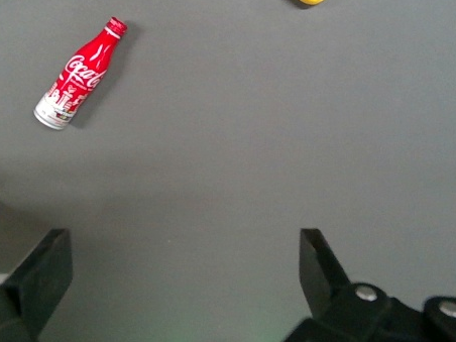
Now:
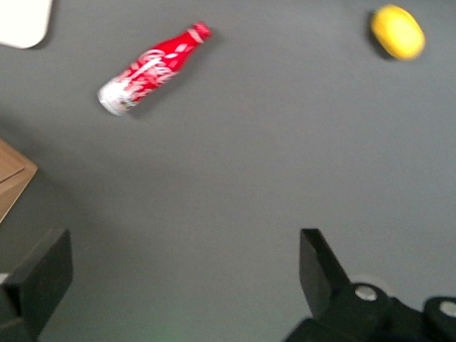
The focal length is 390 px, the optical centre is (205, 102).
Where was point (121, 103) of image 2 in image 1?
[57, 116]
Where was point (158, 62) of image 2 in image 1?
[81, 66]
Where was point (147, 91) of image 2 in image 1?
[79, 98]
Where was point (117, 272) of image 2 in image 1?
[104, 282]
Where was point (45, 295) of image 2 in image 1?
on the gripper
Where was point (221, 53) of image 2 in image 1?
[143, 43]
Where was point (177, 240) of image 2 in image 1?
[153, 235]
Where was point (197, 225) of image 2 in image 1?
[168, 215]
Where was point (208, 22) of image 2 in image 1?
[121, 16]
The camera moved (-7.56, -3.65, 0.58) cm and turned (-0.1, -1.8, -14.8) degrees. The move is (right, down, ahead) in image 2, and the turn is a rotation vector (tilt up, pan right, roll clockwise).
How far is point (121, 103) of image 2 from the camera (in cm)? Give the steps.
In image 1: (57, 116)
Lens distortion: small
With the camera's turn undone = (57, 116) rotated by (0.1, 1.8, 14.8) degrees = (72, 79)
Disparity in x = 72 - 121 = -49 px
Pixels from centre = 72 - 205 = -133 px
Depth = (focal length × move right - pixels from centre × move ahead) / disparity = (390 × (-7.56) - (-133) × 0.58) / (-49) = (-2948.4 - (-77.14)) / (-49) = -2871.26 / (-49) = 58.6 cm
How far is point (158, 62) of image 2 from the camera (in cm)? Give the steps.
In image 1: (81, 66)
Lens distortion: small
With the camera's turn undone = (81, 66) rotated by (0.1, 1.8, 14.8) degrees = (107, 37)
Disparity in x = 107 - 158 = -51 px
Pixels from centre = 107 - 205 = -98 px
Depth = (focal length × move right - pixels from centre × move ahead) / disparity = (390 × (-7.56) - (-98) × 0.58) / (-51) = (-2948.4 - (-56.84)) / (-51) = -2891.56 / (-51) = 56.7 cm
